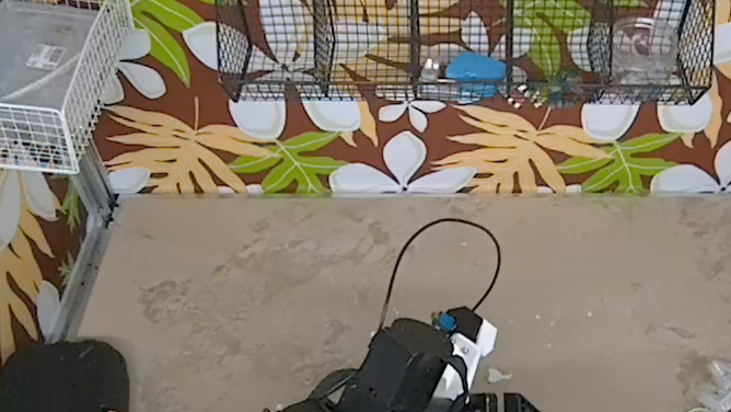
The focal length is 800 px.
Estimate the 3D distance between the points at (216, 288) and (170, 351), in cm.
11.5
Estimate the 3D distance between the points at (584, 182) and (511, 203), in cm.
12.4
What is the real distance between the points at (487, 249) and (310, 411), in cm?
20.8
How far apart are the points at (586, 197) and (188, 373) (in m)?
0.64
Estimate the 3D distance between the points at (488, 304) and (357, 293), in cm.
43.0
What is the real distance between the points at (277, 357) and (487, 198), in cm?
41.7
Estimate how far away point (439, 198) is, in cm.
124.1
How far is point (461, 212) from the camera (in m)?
1.22
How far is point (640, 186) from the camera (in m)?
1.26
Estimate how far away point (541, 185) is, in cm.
126.1
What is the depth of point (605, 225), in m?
1.22
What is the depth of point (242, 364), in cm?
105.1
